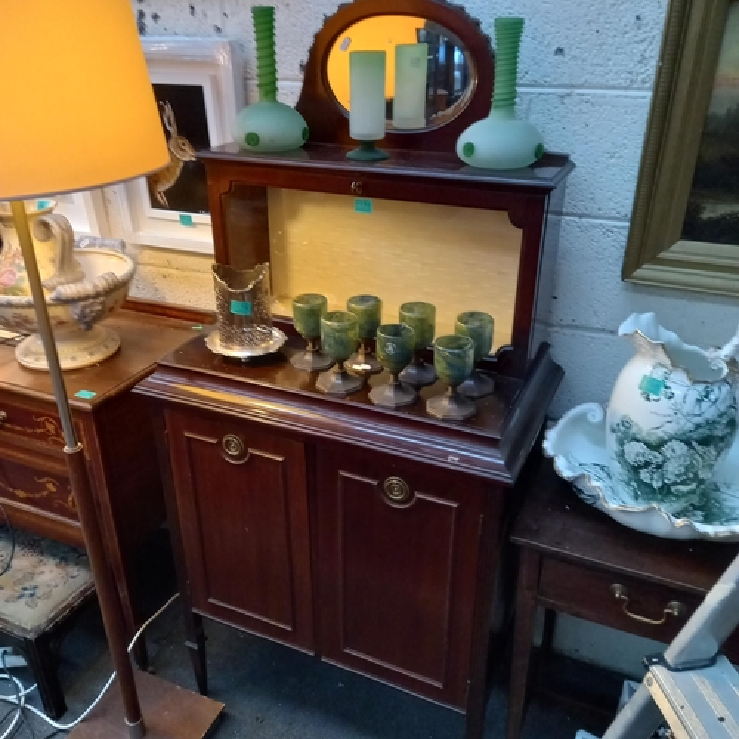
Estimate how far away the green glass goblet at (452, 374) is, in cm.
113.4
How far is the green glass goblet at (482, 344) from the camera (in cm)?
122.7
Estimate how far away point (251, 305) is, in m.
1.329
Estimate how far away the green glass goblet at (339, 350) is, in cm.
121.6
